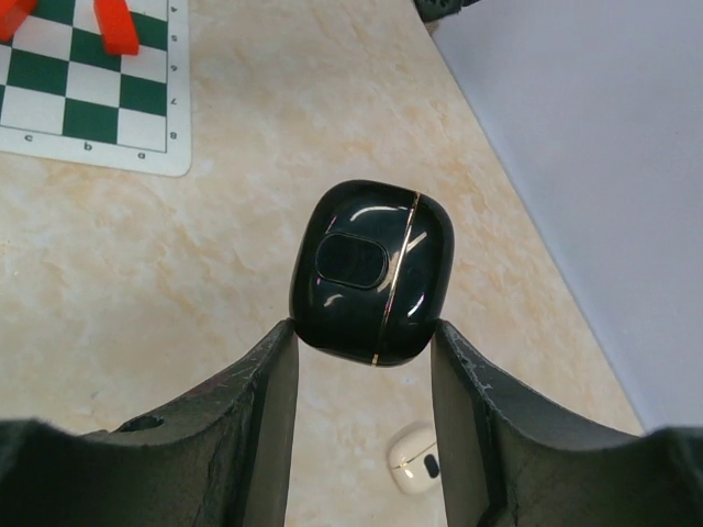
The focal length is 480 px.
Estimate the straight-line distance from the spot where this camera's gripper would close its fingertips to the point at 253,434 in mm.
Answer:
67

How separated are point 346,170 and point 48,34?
27.6cm

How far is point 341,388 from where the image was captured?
1.310 feet

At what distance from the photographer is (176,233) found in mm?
386

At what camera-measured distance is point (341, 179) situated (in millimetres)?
489

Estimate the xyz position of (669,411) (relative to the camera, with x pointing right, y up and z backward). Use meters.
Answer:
(0.397, -0.185, -0.563)

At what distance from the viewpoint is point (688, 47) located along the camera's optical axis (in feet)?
1.516

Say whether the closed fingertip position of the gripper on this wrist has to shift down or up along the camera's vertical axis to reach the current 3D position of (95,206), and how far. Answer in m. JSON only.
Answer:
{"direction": "up", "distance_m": 0.064}

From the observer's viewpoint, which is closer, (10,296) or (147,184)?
(10,296)

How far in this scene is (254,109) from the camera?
0.471 metres

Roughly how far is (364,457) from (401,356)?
0.285 m

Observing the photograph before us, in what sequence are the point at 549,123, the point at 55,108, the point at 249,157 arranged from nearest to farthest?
1. the point at 55,108
2. the point at 249,157
3. the point at 549,123

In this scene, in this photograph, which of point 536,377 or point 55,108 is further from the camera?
point 536,377

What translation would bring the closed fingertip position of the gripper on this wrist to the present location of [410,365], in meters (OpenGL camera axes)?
(0.050, -0.073, -0.292)

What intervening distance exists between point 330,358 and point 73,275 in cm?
20.1

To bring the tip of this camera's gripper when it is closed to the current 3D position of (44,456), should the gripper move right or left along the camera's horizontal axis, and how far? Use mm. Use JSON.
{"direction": "left", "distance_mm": 30}

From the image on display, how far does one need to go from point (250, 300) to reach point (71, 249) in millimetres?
131

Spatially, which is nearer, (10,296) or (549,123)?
(10,296)

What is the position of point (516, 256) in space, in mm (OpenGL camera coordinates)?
(205, 9, -577)

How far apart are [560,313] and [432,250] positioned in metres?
0.506

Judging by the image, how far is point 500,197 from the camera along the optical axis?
60.7cm

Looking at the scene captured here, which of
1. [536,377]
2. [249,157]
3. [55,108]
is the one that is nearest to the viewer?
[55,108]

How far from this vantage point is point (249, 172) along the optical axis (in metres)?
0.441

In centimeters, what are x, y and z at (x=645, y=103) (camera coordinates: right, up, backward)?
(32.7, 17.8, -50.6)

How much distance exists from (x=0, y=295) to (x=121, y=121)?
0.165 metres

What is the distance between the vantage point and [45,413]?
0.302 m

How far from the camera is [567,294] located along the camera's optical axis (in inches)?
23.43
